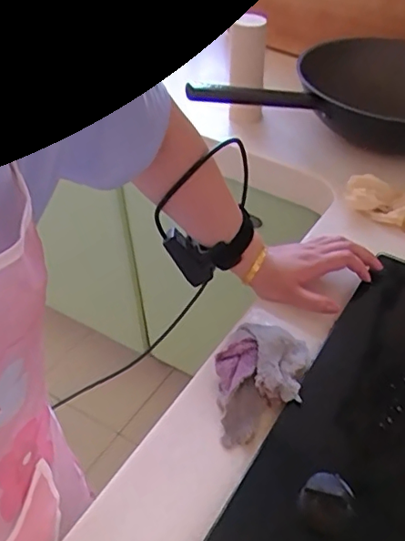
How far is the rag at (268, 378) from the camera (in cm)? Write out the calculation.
Endpoints: (245, 322), (245, 444)
Actual size: about 11.6 cm
Size in pixels = 444 - 322 = 122 px
Focal length: about 530 px
Depth = focal length * actual size / size in pixels = 530 * 11.6 / 122 = 50.4 cm
